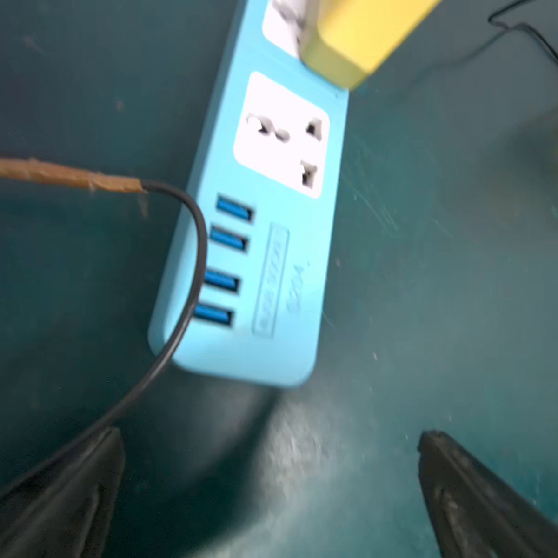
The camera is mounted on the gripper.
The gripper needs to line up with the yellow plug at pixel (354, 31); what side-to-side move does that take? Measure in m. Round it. 0.03 meters to the right.
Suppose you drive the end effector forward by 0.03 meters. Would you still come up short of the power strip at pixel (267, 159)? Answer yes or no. Yes.
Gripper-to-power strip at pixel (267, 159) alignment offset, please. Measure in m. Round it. 0.00 meters to the left and 0.07 meters up.
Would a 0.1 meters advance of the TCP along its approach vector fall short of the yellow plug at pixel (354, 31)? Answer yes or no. No.
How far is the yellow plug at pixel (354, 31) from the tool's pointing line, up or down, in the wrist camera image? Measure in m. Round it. 0.11 meters up.
